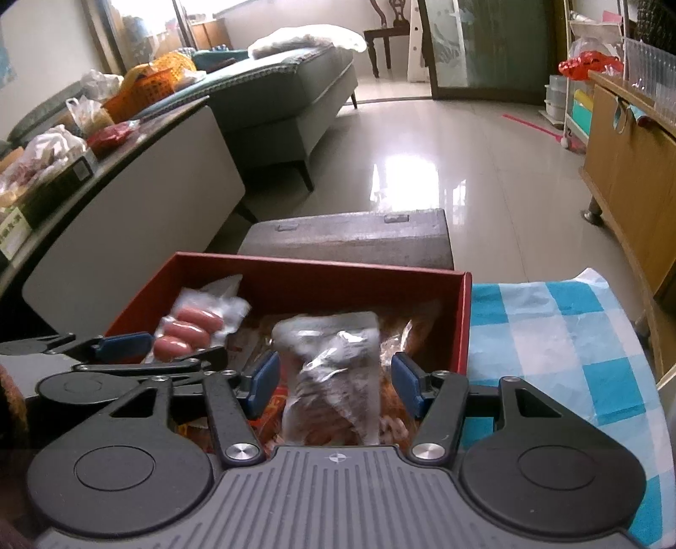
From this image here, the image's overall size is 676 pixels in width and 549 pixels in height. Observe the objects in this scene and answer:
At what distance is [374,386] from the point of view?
0.577 feet

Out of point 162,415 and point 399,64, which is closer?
point 162,415

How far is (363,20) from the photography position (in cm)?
196.9

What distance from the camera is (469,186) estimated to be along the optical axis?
81.1 cm

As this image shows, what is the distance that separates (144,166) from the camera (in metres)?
0.472

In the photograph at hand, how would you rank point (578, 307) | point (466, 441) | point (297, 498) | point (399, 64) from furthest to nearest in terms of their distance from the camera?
point (399, 64)
point (578, 307)
point (466, 441)
point (297, 498)

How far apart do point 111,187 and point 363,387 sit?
1.681 feet

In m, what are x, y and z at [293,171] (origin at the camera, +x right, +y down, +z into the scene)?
(-0.158, -0.410, 1.076)

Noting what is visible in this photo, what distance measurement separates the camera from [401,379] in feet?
0.368

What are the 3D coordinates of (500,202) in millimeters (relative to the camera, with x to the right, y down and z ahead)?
(435, -220, 738)

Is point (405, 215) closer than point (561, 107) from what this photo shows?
Yes

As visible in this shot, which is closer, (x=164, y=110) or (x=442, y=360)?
(x=442, y=360)

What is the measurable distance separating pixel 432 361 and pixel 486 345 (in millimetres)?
59

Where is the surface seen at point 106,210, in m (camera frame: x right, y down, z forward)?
(-0.383, -0.125, 0.408)

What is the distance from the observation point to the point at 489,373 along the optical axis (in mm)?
213

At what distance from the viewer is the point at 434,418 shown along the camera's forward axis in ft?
0.224

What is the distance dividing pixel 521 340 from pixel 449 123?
4.034 feet

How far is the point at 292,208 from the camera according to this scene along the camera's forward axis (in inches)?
35.56

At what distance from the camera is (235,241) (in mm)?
835

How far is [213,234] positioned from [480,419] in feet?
2.208

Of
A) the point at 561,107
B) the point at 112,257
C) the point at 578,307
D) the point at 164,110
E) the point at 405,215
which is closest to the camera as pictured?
the point at 578,307

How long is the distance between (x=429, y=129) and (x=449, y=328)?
3.871ft

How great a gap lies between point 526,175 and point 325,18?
96.20 inches
